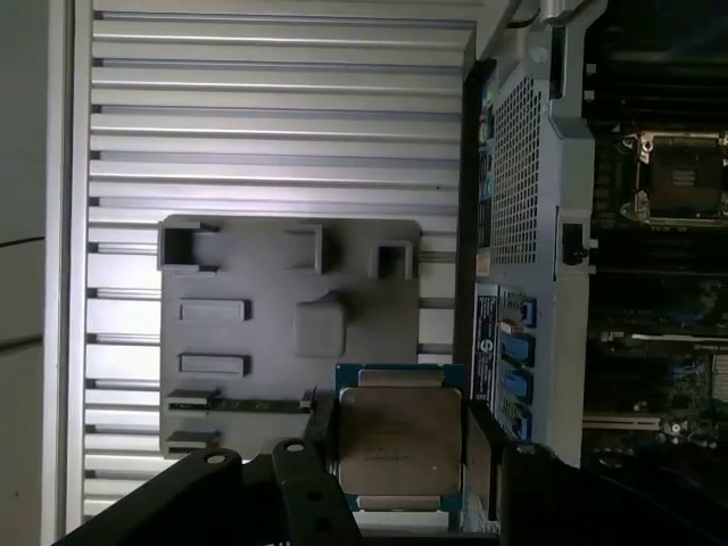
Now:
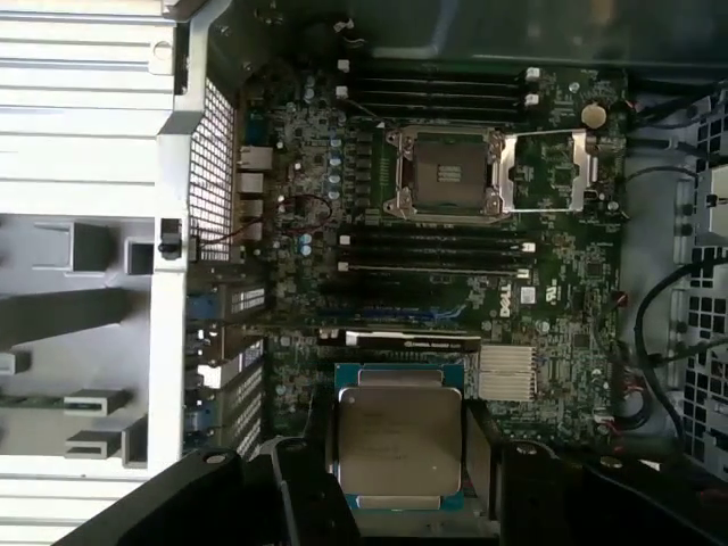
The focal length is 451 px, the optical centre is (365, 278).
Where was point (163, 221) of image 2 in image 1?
[564, 226]
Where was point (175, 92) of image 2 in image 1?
[551, 96]
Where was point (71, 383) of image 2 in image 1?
[293, 387]
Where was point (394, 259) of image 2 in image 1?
[631, 262]
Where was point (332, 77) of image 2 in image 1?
hidden
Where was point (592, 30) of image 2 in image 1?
out of view
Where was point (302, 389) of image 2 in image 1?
hidden
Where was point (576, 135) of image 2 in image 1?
out of view
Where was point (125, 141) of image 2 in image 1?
[346, 143]
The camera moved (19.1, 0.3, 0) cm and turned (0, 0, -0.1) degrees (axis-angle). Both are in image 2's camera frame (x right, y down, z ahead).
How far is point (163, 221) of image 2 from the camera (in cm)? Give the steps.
In image 1: (564, 226)
Lens distortion: small
Corrected for the turn = (564, 226) rotated by (0, 0, 0.1) degrees = (564, 226)
Shift in x = 564 − 163 = 401 px
Pixels from centre = 564 − 365 = 199 px
Depth = (focal length × move right − pixels from centre × move ahead) ÷ shift = (451 × 19.1 − 199 × 0) ÷ 401 = (8614.1 − 0) ÷ 401 = 8614.1 ÷ 401 = 21.5 cm
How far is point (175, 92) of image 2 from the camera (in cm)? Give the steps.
In image 1: (551, 96)
Lens distortion: small
Corrected for the turn = (551, 96) rotated by (0, 0, 0.1) degrees = (551, 96)
Shift in x = 551 − 175 = 376 px
Pixels from centre = 551 − 365 = 186 px
Depth = (focal length × move right − pixels from centre × move ahead) ÷ shift = (451 × 19.1 − 186 × 0) ÷ 376 = (8614.1 − 0) ÷ 376 = 8614.1 ÷ 376 = 22.9 cm
